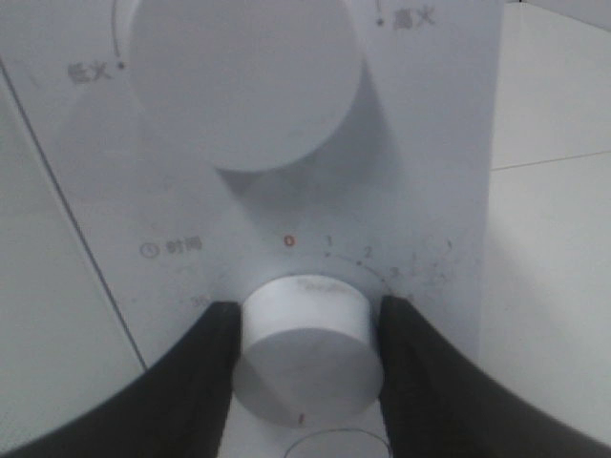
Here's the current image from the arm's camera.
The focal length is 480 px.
Input: The timer dial, left of the hand or right of it?
Output: Left.
